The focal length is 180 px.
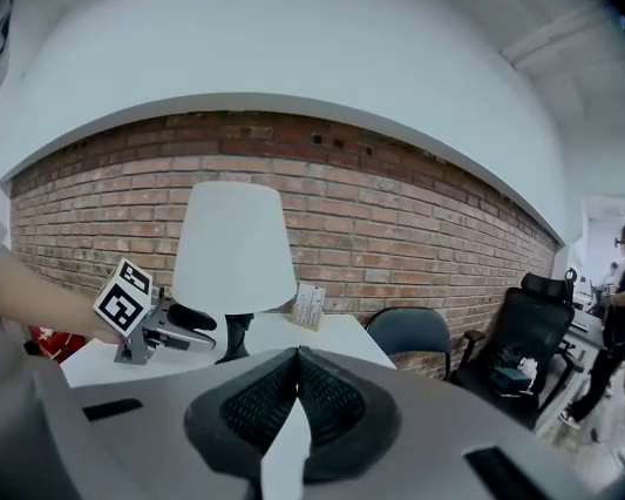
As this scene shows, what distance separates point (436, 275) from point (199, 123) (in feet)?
3.708

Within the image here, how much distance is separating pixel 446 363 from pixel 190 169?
1.324 metres

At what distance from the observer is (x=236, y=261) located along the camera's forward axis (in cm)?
21.3

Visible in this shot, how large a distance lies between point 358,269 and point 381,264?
100 mm

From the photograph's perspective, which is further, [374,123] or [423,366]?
[423,366]

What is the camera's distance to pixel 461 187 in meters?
0.692

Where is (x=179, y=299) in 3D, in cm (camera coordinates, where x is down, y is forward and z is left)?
(6.9, 20.7, 18.6)

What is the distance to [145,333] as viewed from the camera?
18.5cm

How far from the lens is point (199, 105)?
0.399 meters

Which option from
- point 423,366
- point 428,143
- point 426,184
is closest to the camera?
point 428,143

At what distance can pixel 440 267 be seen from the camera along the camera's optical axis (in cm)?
72.0

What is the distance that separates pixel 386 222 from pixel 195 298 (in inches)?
25.18

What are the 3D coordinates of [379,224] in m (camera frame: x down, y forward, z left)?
(-0.094, 0.637, -0.248)

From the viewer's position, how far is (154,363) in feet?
0.912

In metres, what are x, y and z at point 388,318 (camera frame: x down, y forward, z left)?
(0.265, 0.638, -0.300)

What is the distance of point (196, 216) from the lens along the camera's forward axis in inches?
8.47

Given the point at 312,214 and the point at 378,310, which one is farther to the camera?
the point at 378,310

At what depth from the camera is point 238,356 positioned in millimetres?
298

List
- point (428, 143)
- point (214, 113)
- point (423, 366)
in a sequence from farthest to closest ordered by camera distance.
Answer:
point (423, 366) → point (428, 143) → point (214, 113)

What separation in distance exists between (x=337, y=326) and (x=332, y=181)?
1.626 feet

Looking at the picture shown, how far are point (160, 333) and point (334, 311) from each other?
1.851 ft

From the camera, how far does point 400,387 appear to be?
2.20 inches

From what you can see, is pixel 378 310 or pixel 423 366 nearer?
pixel 378 310
